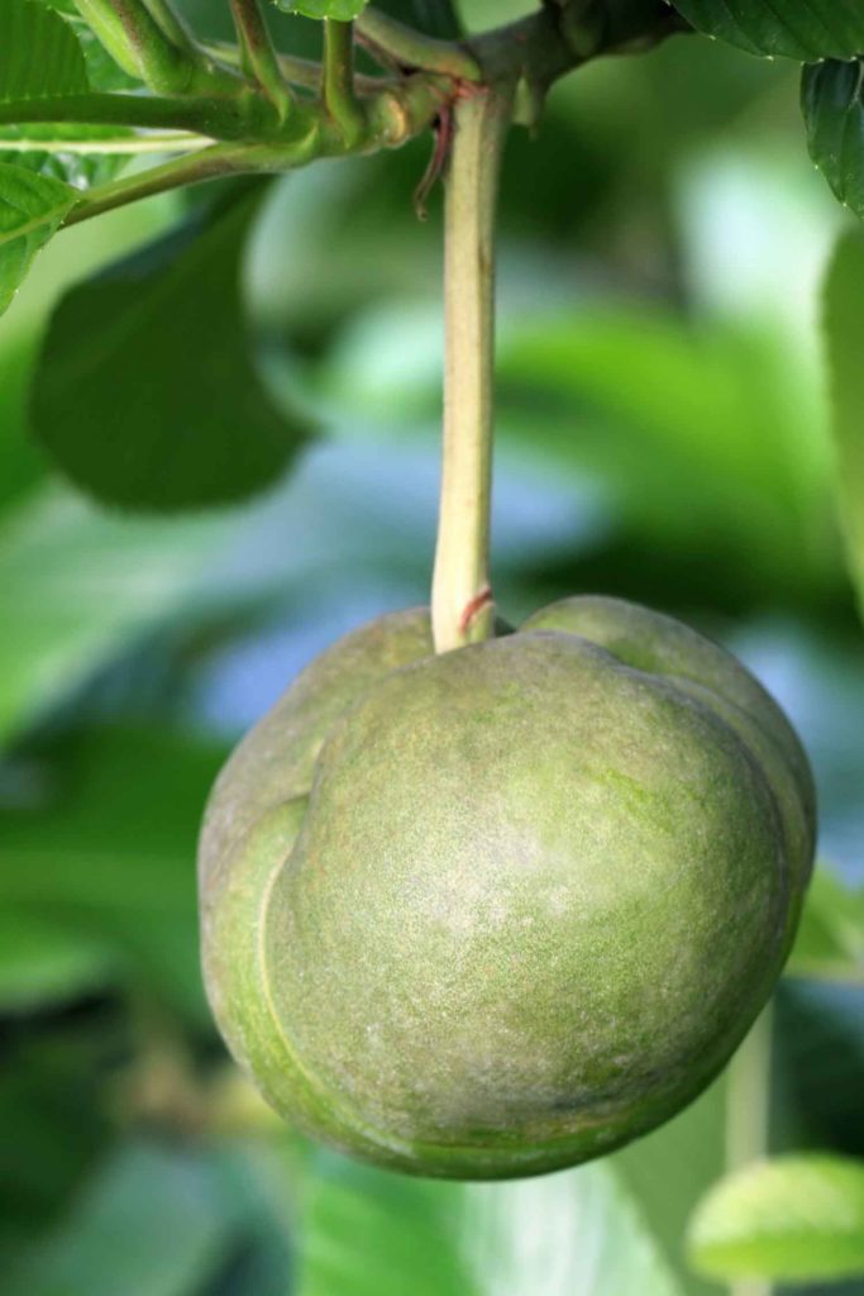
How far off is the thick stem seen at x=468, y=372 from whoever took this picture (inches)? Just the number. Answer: 16.9
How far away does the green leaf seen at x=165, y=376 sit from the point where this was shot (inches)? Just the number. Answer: 23.2
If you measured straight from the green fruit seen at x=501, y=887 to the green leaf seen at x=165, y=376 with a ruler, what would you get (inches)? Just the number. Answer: 8.6
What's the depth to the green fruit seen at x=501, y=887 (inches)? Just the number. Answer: 15.8
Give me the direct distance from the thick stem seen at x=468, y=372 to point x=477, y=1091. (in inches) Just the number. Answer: 4.3
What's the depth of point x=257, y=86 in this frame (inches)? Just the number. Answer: 16.2
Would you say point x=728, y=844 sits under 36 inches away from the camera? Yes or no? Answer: yes
